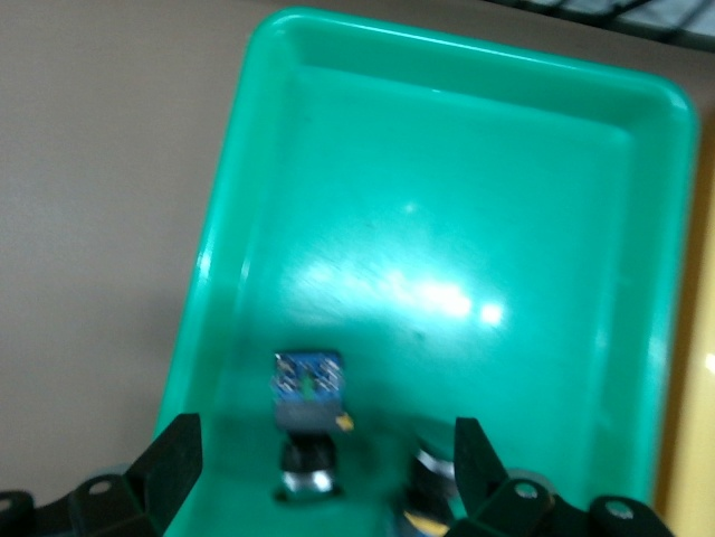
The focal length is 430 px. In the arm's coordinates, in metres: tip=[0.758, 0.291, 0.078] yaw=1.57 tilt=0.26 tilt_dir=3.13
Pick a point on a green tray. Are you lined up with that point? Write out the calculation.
Green tray: at (453, 212)
Spot straight below the gripper: (337, 404)
Gap right in the image: about 0.068 m
Gap up in the image: about 0.104 m
Image right, in the arm's axes = (cos(yaw), sin(yaw)) = (cos(1.57), sin(1.57)) = (0.001, 1.000)
Image up, in the arm's axes = (-sin(yaw), cos(yaw)) = (-1.000, 0.001)
Move = gap right * image right + gap up * image up = 0.068 * (0.001, 1.000) + 0.104 * (-1.000, 0.001) = (-0.104, 0.068) m
Goal = tip + move = (0.758, 0.291) + (-0.104, 0.068) = (0.654, 0.359) m
Length of the move = sqrt((-0.104)^2 + 0.068^2) = 0.124 m
Lined up (within 0.02 m)? 0.124 >= 0.02, so no
